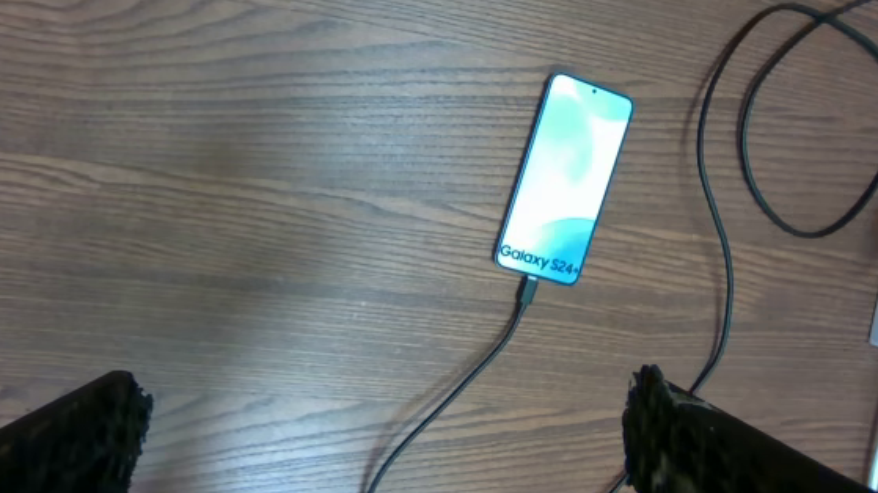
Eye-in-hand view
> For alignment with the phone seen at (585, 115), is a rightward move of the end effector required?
Yes.
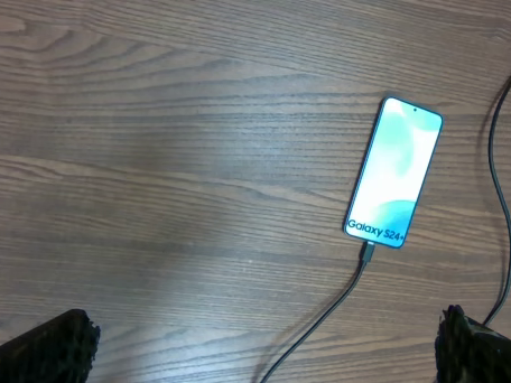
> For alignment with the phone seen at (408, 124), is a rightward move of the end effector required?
Yes.
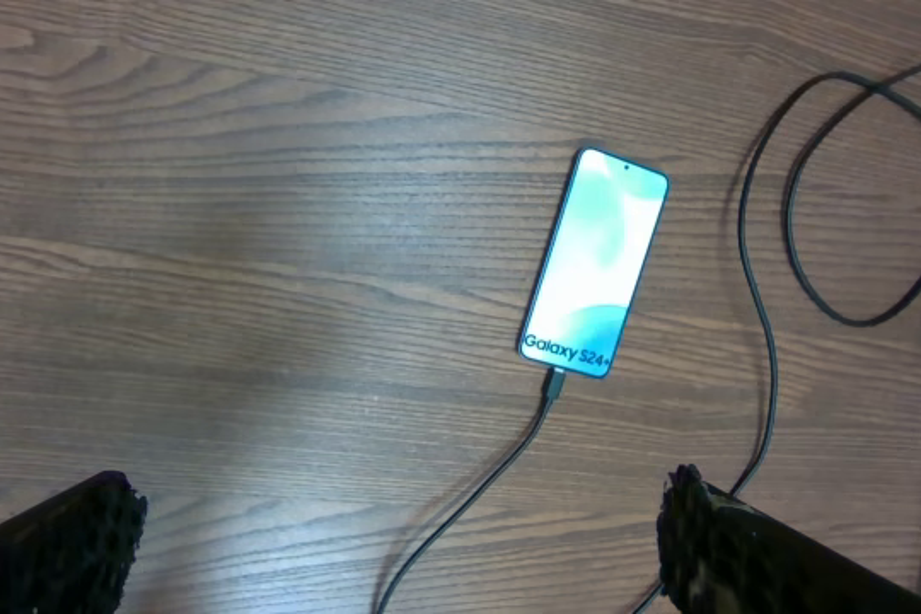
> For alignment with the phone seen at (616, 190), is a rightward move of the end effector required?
Yes.
